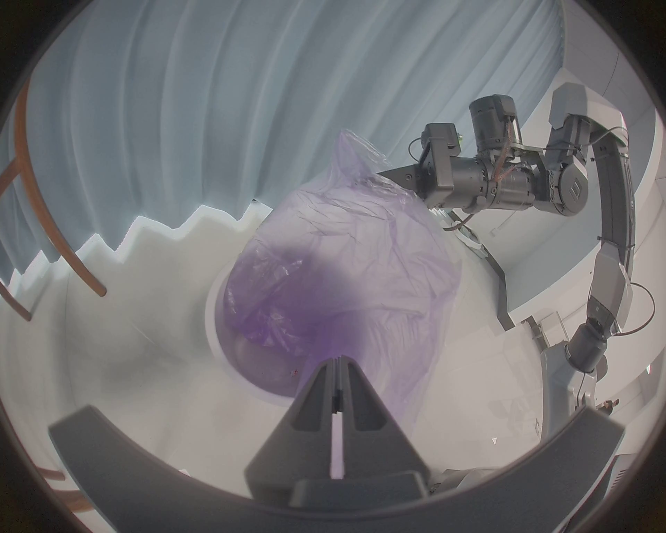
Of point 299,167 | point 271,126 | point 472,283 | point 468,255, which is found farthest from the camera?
point 468,255

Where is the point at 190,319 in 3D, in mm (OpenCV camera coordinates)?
(-331, 120, 338)

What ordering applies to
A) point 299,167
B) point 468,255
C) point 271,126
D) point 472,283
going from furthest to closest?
1. point 468,255
2. point 472,283
3. point 299,167
4. point 271,126

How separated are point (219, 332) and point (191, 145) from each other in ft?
1.460

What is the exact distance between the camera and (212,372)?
0.986ft

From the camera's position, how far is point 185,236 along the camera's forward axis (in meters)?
0.439

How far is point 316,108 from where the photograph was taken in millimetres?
365

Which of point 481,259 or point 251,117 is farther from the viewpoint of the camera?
point 481,259

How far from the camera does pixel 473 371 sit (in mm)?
621

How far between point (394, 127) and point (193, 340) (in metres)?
0.944

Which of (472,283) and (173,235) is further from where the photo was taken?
(472,283)

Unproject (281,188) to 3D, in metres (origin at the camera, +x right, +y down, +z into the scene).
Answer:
(-0.172, -0.257, 0.550)

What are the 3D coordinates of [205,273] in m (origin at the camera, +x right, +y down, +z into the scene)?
(-0.341, 0.016, 0.418)

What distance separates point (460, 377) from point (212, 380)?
0.850 metres

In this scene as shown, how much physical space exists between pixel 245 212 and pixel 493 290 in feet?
6.291

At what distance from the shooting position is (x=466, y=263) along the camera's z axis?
1283mm

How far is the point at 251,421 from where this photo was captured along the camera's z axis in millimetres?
274

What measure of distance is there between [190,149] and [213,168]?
0.271ft

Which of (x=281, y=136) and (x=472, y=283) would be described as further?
(x=472, y=283)

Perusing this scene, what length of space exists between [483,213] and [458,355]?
1851 millimetres

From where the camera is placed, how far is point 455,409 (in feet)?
1.546

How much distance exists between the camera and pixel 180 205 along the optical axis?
397 millimetres

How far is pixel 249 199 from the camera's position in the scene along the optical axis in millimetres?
543
